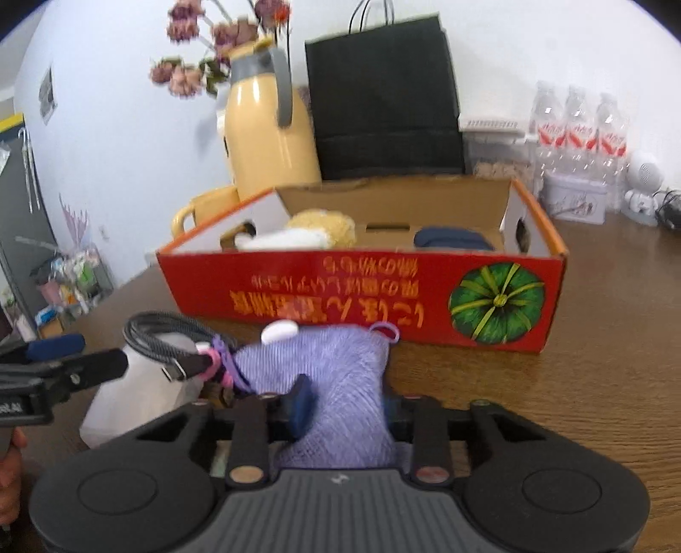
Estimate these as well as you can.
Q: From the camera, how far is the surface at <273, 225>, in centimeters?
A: 41.7 cm
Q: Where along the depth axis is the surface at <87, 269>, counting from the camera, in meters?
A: 1.246 m
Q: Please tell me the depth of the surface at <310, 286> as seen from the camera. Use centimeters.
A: 21.2 cm
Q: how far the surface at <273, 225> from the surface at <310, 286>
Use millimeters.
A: 238 mm
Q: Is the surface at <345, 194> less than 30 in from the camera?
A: yep
